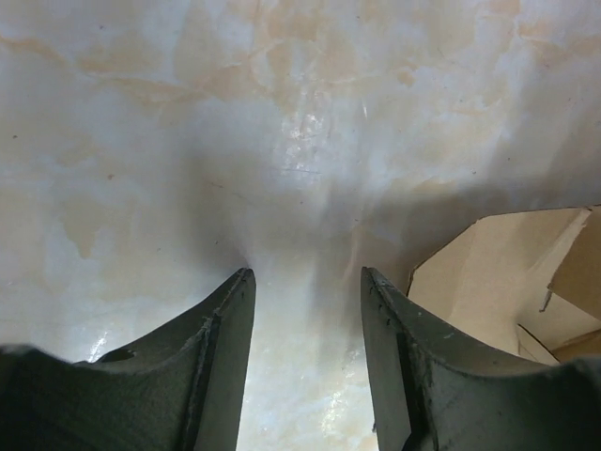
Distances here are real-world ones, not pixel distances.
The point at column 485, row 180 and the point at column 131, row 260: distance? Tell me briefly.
Best guess: 14.5 centimeters.
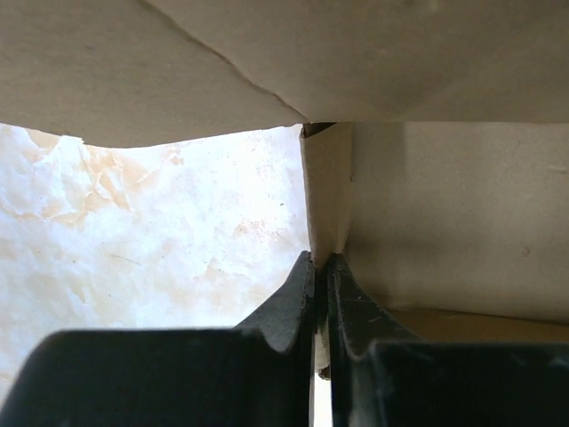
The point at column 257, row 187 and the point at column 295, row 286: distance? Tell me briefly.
Best guess: 8.4 centimeters.
